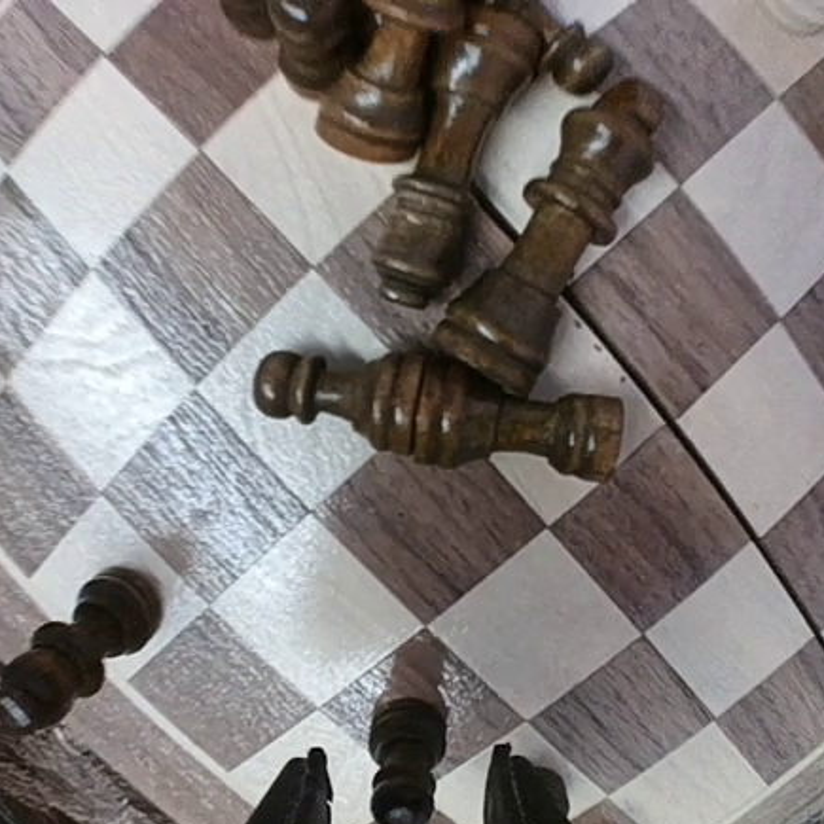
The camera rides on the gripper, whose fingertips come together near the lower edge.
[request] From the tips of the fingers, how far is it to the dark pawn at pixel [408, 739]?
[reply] 2.1 centimetres
